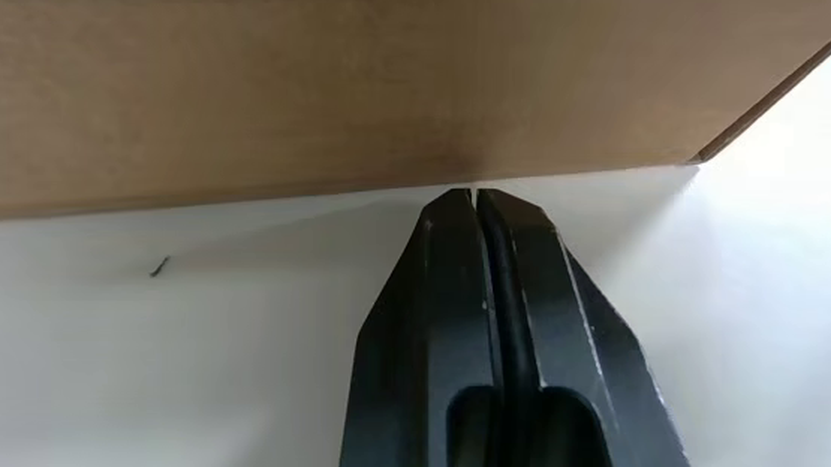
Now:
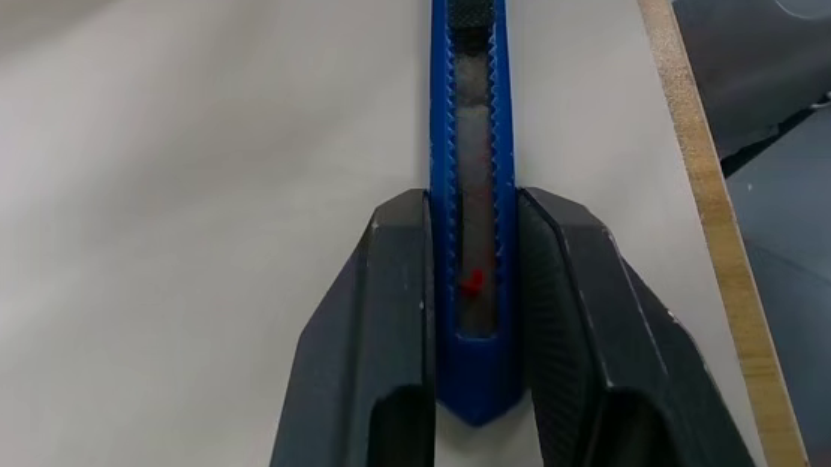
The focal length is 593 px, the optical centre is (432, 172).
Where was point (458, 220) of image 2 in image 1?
moved
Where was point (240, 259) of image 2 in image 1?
out of view
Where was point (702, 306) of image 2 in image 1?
out of view
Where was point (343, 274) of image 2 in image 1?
on the gripper
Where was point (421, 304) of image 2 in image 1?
on the gripper
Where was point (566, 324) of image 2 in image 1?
on the gripper
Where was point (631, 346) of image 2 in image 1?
on the gripper
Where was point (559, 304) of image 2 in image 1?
on the gripper
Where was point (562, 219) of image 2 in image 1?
on the gripper
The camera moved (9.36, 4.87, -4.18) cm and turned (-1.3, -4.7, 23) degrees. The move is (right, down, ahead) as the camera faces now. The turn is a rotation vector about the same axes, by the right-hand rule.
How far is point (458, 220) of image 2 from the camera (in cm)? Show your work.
In image 1: it moved, so can't triangulate
Depth ≈ 9.5 cm
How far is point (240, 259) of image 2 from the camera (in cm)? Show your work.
In image 1: out of view, so can't triangulate
Depth ≈ 11.1 cm
